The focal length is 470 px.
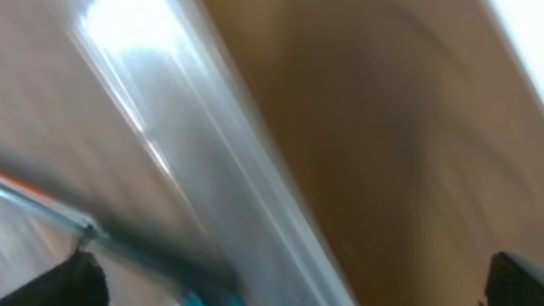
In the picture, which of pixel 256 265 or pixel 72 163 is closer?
pixel 72 163

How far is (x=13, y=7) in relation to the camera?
0.221 meters

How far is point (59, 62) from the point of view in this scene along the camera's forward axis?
230 mm

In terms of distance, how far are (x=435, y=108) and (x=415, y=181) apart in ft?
0.193

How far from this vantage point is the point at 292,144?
0.290 meters

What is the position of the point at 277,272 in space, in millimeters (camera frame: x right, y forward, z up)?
(4, 285, -71)

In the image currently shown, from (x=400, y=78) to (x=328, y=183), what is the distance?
9.7 cm

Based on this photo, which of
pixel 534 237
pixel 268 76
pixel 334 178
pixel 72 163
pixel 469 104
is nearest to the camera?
pixel 72 163

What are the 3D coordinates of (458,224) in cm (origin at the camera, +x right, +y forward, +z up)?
(14.4, 35.7, -5.5)

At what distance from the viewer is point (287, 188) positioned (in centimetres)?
28.8

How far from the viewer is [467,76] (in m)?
0.363

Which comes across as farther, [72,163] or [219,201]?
[219,201]

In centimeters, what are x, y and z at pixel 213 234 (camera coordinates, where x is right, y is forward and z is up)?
(-3.2, 26.7, -4.5)

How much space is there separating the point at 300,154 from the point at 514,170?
0.212 metres

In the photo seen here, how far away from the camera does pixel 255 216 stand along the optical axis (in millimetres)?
279

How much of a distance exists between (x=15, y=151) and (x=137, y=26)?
86mm

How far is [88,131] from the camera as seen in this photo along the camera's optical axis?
237 mm

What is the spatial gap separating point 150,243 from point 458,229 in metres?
0.232

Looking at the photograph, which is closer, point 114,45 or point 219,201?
point 114,45

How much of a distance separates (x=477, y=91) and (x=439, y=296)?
0.163 metres

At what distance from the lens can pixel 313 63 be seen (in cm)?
29.7

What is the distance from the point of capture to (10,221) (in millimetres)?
222

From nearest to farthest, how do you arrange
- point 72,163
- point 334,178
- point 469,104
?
point 72,163, point 334,178, point 469,104
